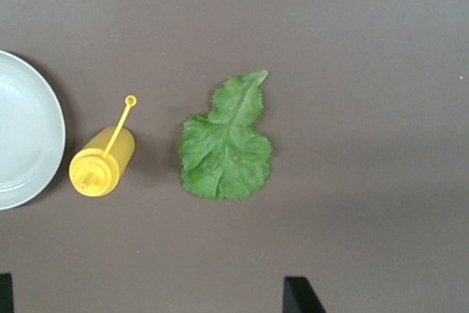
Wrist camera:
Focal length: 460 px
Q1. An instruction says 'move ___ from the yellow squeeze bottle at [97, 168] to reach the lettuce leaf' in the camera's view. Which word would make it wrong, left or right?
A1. Left.

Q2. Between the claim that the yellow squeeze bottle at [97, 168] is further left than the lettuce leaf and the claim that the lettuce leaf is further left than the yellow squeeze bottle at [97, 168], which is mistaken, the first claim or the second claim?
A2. The second claim.

